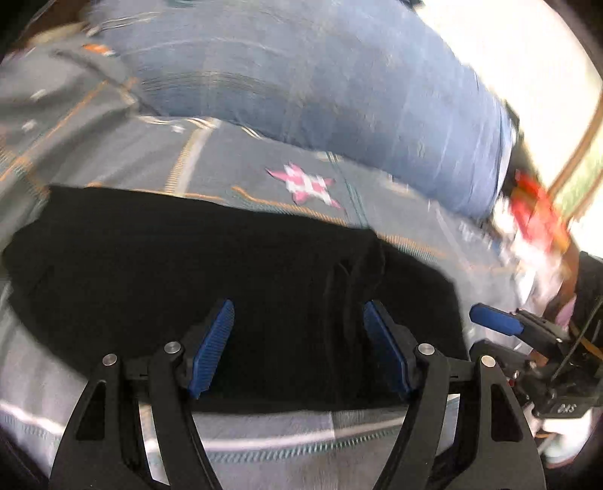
Can you tell how far the pink star near (302, 185) is from the camera in inches?

11.4 inches

please estimate depth for the grey-blue bedspread near (211, 158)
(Unit: inches)

10.1 inches

I need to know: is the black pants near (226, 264) nearer the camera than the spot at pixel (437, 92) is? Yes or no?

Yes

what is distance between the grey-blue bedspread near (211, 158) and the pink star near (302, 185)
(Unit: inches)

4.7 inches

Camera distance of the spot at pixel (250, 60) in inches?

11.5 inches

Compute the depth of the spot at pixel (147, 200) in camera coordinates. (Unit: inches)

6.1 inches

Compute the depth of the spot at pixel (340, 366) in camera coordinates. (Unit: inches)

5.4 inches

From where this photo was taken, how far away is the spot at pixel (178, 251) in inches?

5.7 inches

